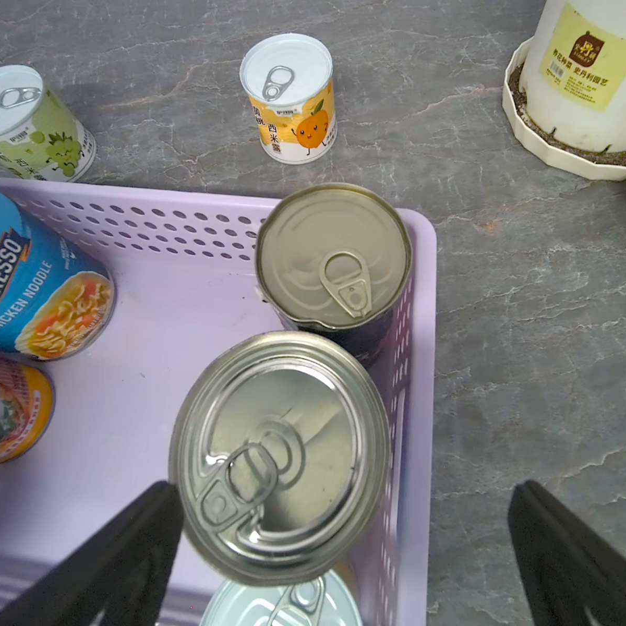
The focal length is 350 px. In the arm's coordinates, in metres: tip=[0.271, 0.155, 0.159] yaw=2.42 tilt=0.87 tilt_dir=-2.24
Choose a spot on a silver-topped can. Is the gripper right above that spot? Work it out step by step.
Silver-topped can: pixel (280, 458)
Spot straight below the gripper: (349, 494)
Offset right in the image ≈ -0.026 m
Offset up in the image ≈ 0.012 m
Image right, in the arm's axes = (cos(yaw), sin(yaw)) = (cos(2.42), sin(2.42)) = (-0.751, 0.661)
Image up, in the arm's axes = (-sin(yaw), cos(yaw)) = (-0.661, -0.751)
Move = offset right × image right + offset up × image up = -0.026 × (-0.751, 0.661) + 0.012 × (-0.661, -0.751) = (0.012, -0.026) m
Goal = tip + move = (0.271, 0.155) + (0.012, -0.026) = (0.283, 0.129) m
Length of the move = √(0.012² + (-0.026)²) = 0.029 m
Lined up (within 0.02 m)? 0.029 ≥ 0.02, so no
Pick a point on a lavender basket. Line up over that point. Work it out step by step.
Lavender basket: pixel (174, 324)
Spot straight below the gripper: (349, 494)
Offset right in the image ≈ -0.140 m
Offset up in the image ≈ 0.102 m
Image right, in the arm's axes = (cos(yaw), sin(yaw)) = (cos(2.42), sin(2.42)) = (-0.751, 0.661)
Image up, in the arm's axes = (-sin(yaw), cos(yaw)) = (-0.661, -0.751)
Move = offset right × image right + offset up × image up = -0.140 × (-0.751, 0.661) + 0.102 × (-0.661, -0.751) = (0.038, -0.169) m
Goal = tip + move = (0.271, 0.155) + (0.038, -0.169) = (0.309, -0.014) m
Length of the move = √(0.038² + (-0.169)²) = 0.173 m
Already lined up (within 0.02 m)? 0.173 ≥ 0.02, so no
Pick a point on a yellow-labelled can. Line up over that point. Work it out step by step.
Yellow-labelled can: pixel (290, 97)
Spot straight below the gripper: (349, 494)
Offset right in the image ≈ -0.047 m
Offset up in the image ≈ 0.252 m
Image right, in the arm's axes = (cos(yaw), sin(yaw)) = (cos(2.42), sin(2.42)) = (-0.751, 0.661)
Image up, in the arm's axes = (-sin(yaw), cos(yaw)) = (-0.661, -0.751)
Move = offset right × image right + offset up × image up = -0.047 × (-0.751, 0.661) + 0.252 × (-0.661, -0.751) = (-0.131, -0.220) m
Goal = tip + move = (0.271, 0.155) + (-0.131, -0.220) = (0.140, -0.065) m
Length of the move = √((-0.131)² + (-0.220)²) = 0.256 m
Already lined up (within 0.02 m)? 0.256 ≥ 0.02, so no
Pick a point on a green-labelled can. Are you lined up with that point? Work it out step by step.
Green-labelled can: pixel (23, 124)
Spot straight below the gripper: (349, 494)
Offset right in the image ≈ -0.262 m
Offset up in the image ≈ 0.239 m
Image right, in the arm's axes = (cos(yaw), sin(yaw)) = (cos(2.42), sin(2.42)) = (-0.751, 0.661)
Image up, in the arm's axes = (-sin(yaw), cos(yaw)) = (-0.661, -0.751)
Move = offset right × image right + offset up × image up = -0.262 × (-0.751, 0.661) + 0.239 × (-0.661, -0.751) = (0.039, -0.353) m
Goal = tip + move = (0.271, 0.155) + (0.039, -0.353) = (0.310, -0.198) m
Length of the move = √(0.039² + (-0.353)²) = 0.355 m
Lined up (within 0.02 m)? 0.355 ≥ 0.02, so no
